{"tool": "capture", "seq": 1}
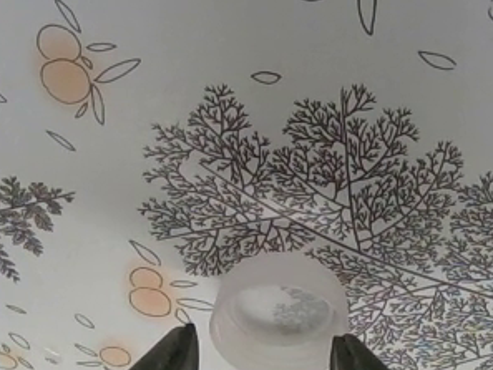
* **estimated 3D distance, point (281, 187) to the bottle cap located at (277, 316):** 36 mm.
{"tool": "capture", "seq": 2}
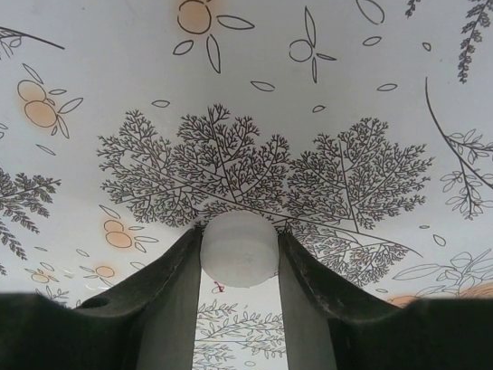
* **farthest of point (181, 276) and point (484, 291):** Point (484, 291).
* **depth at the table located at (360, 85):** 110 mm.
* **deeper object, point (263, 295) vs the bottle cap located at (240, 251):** Point (263, 295).
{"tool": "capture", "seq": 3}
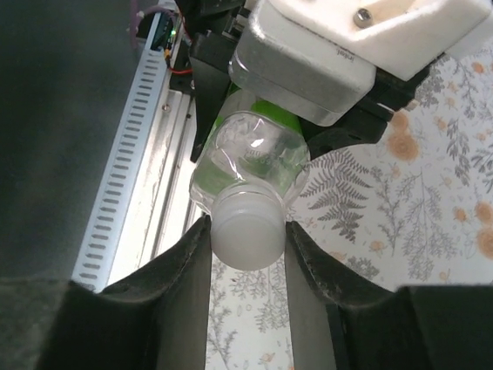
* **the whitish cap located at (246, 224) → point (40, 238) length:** 353 mm.
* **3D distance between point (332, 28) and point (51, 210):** 410 mm.
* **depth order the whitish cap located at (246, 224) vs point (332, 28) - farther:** The whitish cap located at (246, 224).
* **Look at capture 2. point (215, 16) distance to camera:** 99 mm.
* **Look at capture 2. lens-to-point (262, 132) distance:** 120 mm.
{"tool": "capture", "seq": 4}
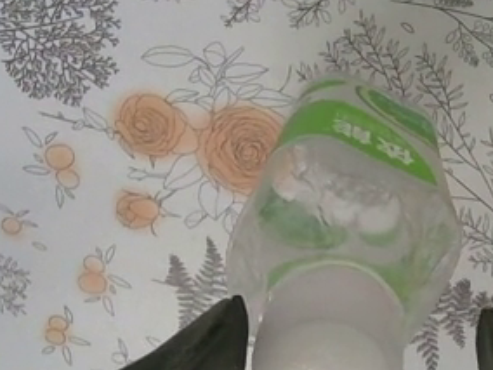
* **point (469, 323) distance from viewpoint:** 306 mm.
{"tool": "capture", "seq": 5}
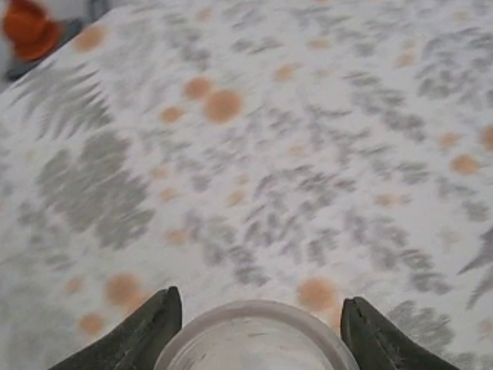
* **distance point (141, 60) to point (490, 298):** 436 mm.
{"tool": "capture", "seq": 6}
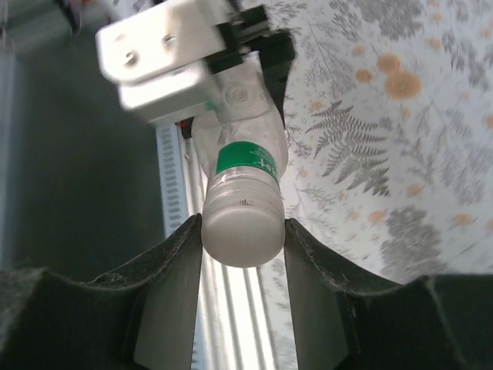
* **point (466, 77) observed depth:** 407 mm.
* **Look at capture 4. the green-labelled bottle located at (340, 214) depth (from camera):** 159 mm.
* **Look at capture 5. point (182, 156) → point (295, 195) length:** 125 mm.
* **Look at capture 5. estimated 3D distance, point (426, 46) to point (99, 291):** 374 mm.
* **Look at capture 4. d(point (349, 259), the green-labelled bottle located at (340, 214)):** 14 mm.
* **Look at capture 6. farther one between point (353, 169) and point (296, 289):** Point (353, 169).
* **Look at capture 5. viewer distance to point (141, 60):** 648 mm.
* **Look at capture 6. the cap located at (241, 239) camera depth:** 138 mm.
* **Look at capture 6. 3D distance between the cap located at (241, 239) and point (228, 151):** 57 mm.
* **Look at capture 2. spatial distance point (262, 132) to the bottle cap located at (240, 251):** 45 mm.
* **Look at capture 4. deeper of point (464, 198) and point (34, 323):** Point (34, 323).
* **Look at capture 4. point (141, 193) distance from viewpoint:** 310 mm.
